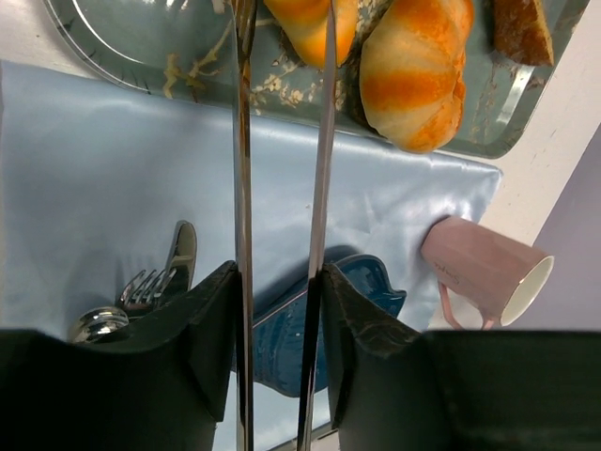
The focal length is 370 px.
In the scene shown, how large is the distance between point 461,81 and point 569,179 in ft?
1.574

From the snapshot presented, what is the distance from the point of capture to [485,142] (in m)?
0.398

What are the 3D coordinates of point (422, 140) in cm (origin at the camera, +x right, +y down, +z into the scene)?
(8.9, -6.1, 25.4)

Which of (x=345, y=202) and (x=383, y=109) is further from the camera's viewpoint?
(x=345, y=202)

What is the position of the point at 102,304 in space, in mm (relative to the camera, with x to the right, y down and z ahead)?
(-115, 46, 220)

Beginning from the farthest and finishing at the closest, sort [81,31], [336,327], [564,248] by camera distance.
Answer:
[564,248], [81,31], [336,327]

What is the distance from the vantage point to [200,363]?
0.086 meters

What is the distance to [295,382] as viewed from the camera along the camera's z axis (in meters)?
0.349

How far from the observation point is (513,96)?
15.22 inches

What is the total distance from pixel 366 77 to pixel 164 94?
124 millimetres

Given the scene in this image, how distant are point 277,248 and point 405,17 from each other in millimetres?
179

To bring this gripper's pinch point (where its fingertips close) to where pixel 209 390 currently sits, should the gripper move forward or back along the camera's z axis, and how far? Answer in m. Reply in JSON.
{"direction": "back", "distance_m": 0.054}

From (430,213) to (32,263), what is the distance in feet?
1.161

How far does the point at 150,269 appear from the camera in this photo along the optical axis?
0.762ft

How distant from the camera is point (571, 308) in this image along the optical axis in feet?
2.235

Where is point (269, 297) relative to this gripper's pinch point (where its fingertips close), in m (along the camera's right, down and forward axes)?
(-0.015, 0.041, 0.161)

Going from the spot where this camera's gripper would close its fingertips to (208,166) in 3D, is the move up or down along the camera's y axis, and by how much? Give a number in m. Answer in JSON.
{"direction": "up", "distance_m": 0.054}

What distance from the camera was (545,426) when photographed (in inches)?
1.12

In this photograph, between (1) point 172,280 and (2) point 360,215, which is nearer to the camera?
(1) point 172,280

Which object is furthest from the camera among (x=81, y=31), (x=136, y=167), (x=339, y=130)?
(x=339, y=130)

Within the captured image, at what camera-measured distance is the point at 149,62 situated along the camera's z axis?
0.179 metres

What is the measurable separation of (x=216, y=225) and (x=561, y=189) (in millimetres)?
631

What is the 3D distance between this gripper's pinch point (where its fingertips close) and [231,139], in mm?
105

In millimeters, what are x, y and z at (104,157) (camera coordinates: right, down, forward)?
(-94, -36, 182)

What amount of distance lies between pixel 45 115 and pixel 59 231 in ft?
0.194

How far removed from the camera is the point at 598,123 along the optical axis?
0.574 m

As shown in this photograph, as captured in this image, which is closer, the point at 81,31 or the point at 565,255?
the point at 81,31
